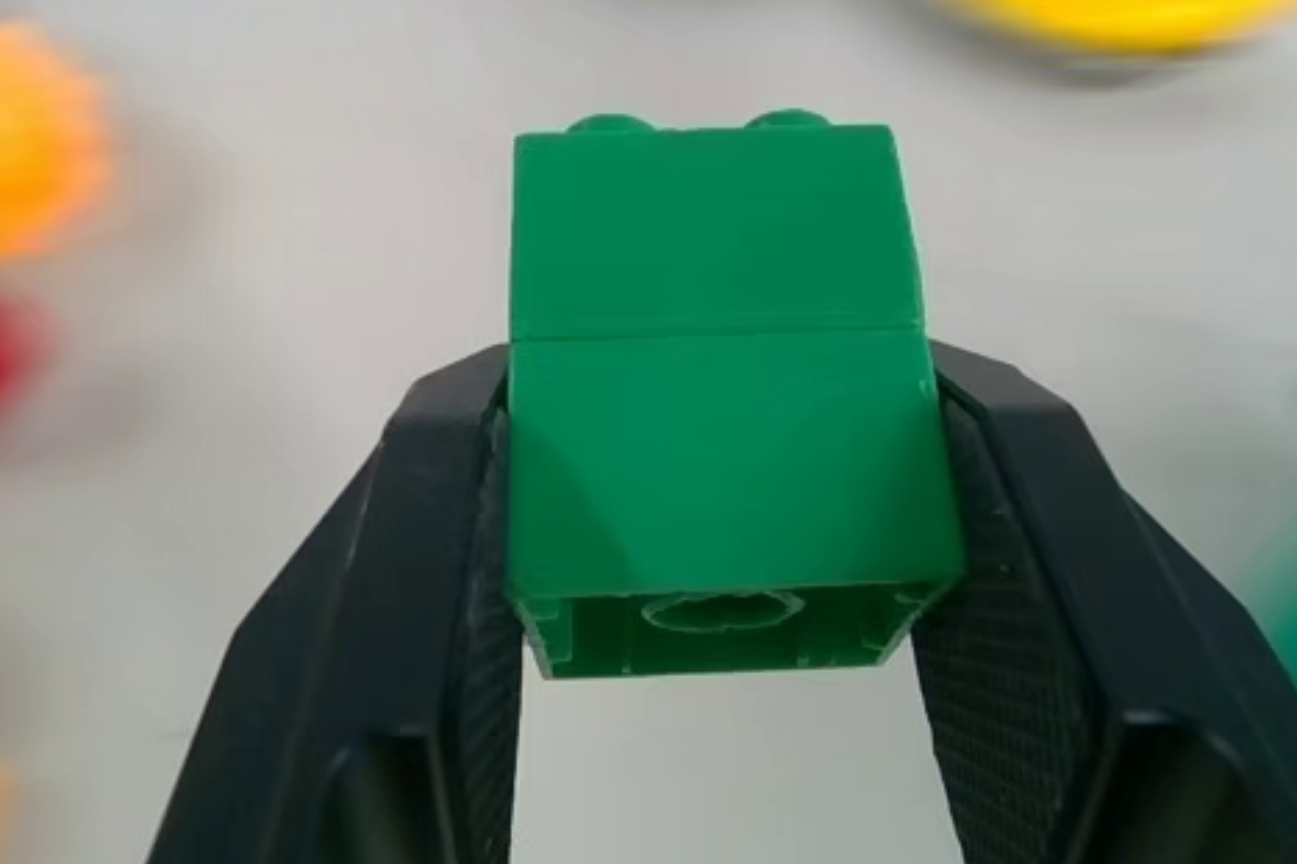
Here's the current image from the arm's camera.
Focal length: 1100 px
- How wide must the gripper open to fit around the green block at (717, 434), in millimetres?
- approximately 33 millimetres
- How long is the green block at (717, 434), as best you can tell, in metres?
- approximately 0.048 metres
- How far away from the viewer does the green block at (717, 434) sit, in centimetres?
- approximately 8.2 centimetres
